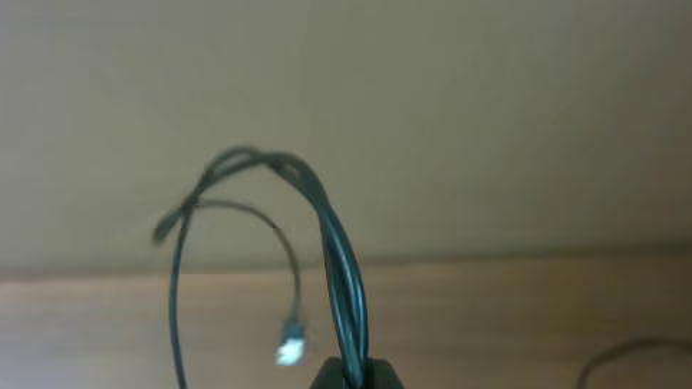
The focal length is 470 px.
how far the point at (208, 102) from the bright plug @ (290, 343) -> 0.243 m.
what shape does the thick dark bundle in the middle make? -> it bends over in an arch, like an upside-down u.
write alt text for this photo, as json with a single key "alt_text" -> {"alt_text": "a blurry close-up of dark cables looping up in front of a plain pale wall, with a light brown surface below"}
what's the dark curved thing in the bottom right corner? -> looks like part of a dark cable
